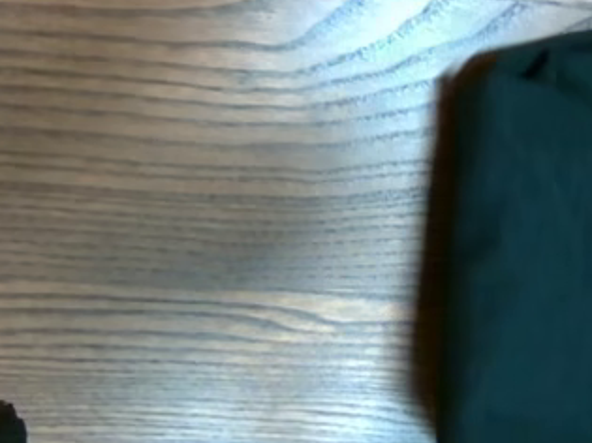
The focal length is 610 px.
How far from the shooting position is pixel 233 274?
0.816 feet

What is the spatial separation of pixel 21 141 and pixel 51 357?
3.49 inches

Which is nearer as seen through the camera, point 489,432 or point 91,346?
point 489,432

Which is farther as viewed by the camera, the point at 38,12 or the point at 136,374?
the point at 136,374

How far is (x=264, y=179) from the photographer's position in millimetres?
239

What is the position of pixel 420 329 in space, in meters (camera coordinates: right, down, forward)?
(0.053, 0.046, 0.261)

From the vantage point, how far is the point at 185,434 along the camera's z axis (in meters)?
0.267

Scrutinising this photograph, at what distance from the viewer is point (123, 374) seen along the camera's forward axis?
0.843ft

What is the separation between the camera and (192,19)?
221 millimetres

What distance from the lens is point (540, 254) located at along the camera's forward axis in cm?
21.9

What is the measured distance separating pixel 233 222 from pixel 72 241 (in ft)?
0.207

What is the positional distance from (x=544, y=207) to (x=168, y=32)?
0.491ft

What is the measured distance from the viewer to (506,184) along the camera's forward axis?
0.215 metres

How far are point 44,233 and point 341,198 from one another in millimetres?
116

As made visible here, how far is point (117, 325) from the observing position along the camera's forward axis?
0.824 ft

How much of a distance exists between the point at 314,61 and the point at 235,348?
0.398ft

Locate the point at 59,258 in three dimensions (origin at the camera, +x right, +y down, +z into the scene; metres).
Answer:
(-0.092, 0.014, 0.242)

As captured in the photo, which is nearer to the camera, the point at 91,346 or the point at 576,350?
the point at 576,350

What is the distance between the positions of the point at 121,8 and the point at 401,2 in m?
0.101

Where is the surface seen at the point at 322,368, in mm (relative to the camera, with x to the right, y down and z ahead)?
(12, 63, 263)

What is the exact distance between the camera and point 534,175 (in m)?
0.216
